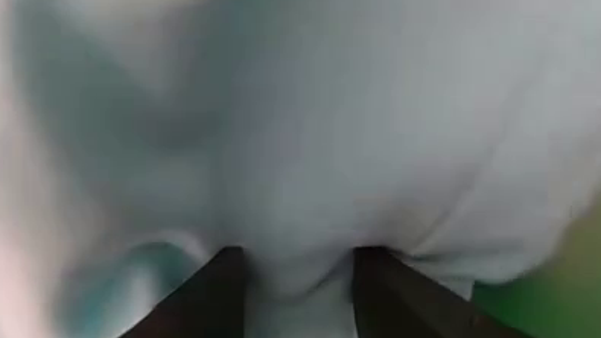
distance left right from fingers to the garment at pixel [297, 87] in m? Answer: Probably 0.002 metres left.
